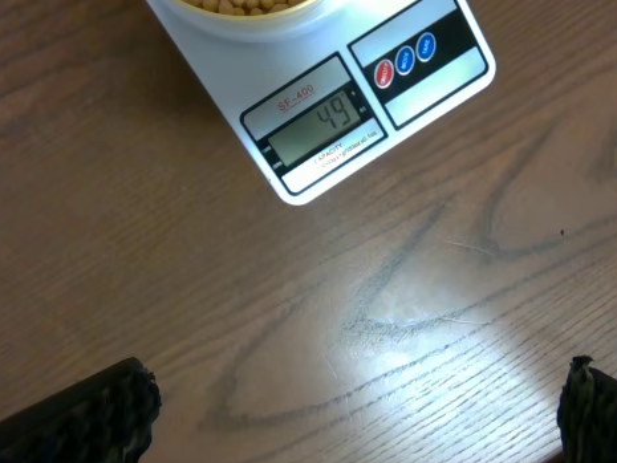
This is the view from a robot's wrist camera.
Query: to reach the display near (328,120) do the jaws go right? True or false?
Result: False
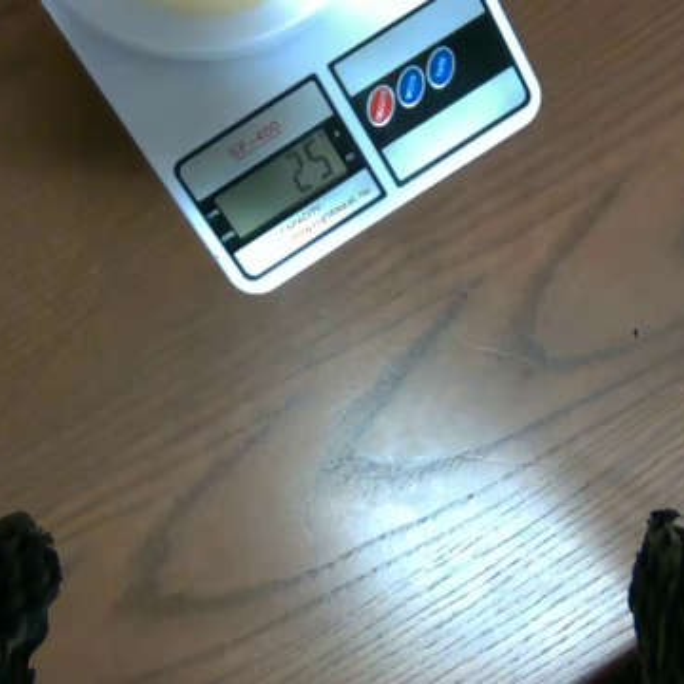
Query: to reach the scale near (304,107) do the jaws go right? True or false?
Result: False
